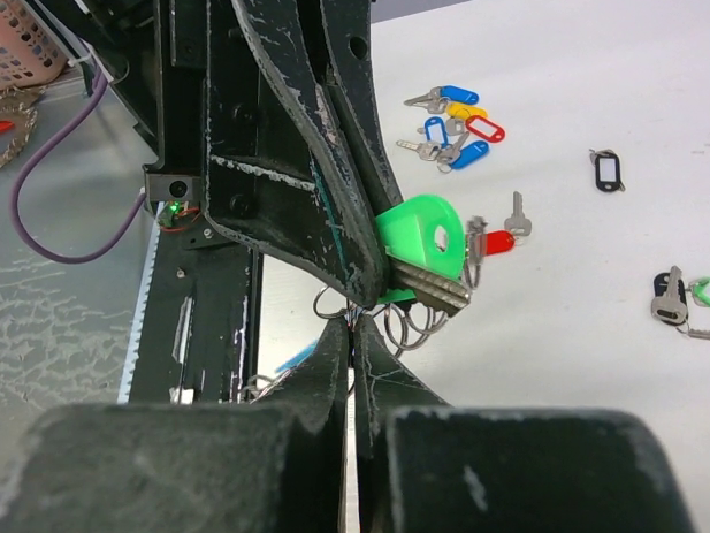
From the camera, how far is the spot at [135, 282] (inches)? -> I'd estimate 19.5 in.
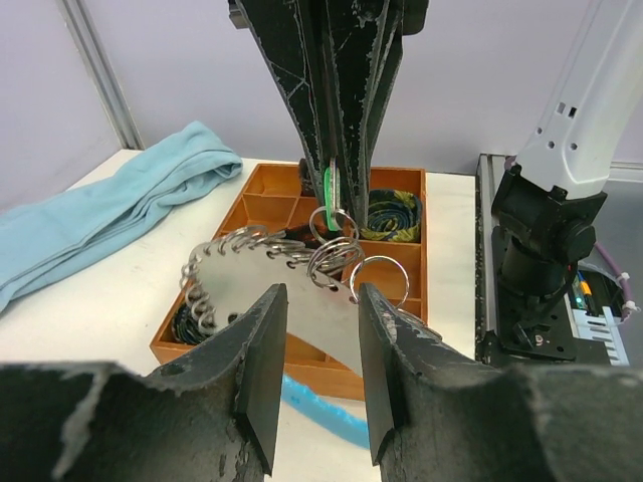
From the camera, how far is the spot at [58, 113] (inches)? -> I'd estimate 27.5 in.
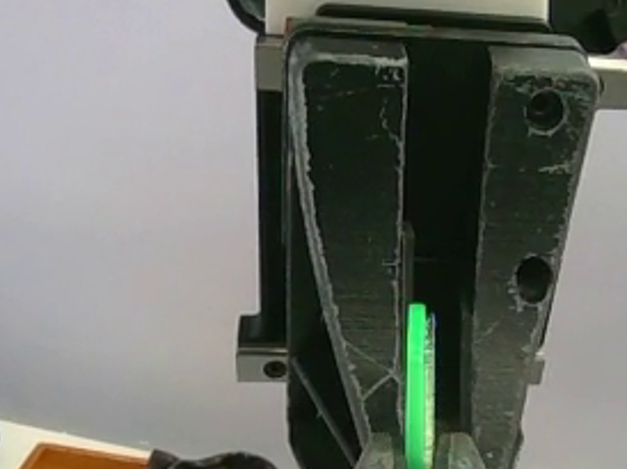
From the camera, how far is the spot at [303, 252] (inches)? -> I'd estimate 7.4 in.
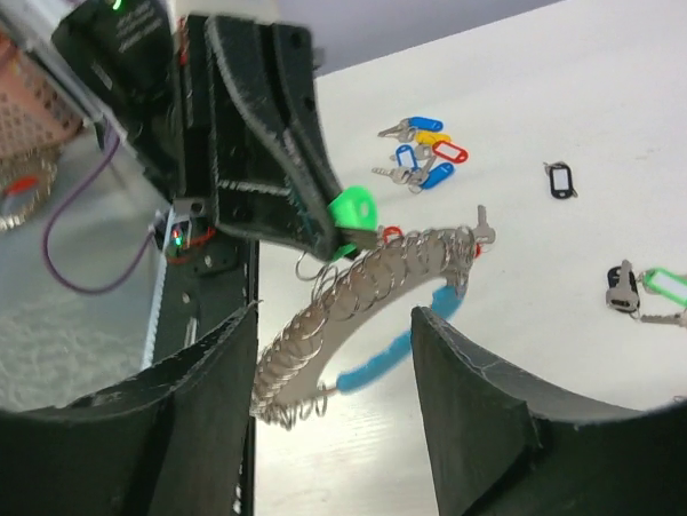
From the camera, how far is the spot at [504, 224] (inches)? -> I'd estimate 18.9 in.
